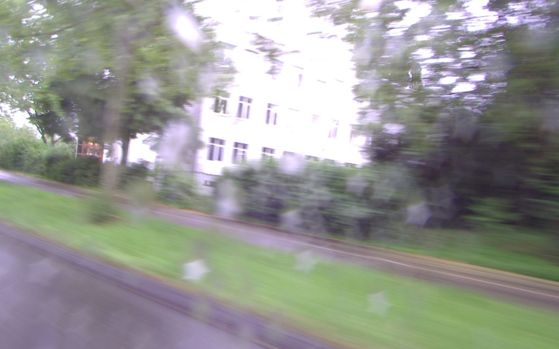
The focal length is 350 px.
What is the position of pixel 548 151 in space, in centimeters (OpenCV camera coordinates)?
(1073, -87, 1447)

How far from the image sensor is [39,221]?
7701 millimetres

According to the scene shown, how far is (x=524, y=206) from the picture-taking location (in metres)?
14.8

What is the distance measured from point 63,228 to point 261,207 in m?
7.41

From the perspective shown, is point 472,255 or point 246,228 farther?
point 246,228

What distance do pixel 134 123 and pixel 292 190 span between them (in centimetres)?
1151

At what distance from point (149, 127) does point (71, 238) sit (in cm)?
1428

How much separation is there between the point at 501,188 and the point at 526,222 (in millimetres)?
2920

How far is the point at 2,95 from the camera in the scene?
2648 centimetres

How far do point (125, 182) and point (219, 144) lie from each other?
15911 millimetres

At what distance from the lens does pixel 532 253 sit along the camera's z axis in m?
10.9

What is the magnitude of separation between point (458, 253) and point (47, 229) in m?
10.8

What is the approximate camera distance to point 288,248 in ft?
26.6

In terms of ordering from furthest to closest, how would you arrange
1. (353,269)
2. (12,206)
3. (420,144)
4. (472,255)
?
(420,144)
(472,255)
(12,206)
(353,269)

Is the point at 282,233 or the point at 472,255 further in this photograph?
the point at 282,233

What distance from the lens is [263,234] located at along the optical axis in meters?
11.0

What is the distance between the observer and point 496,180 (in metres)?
12.6

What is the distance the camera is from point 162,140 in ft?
67.0

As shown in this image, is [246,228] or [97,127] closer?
[246,228]

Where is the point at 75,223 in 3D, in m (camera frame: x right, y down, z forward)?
(-4.83, 1.11, 8.11)

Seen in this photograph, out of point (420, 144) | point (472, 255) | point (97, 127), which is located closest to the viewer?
point (472, 255)

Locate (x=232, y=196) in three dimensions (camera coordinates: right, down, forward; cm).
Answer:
(-205, 94, 1507)

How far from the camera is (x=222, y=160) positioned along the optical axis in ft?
98.7
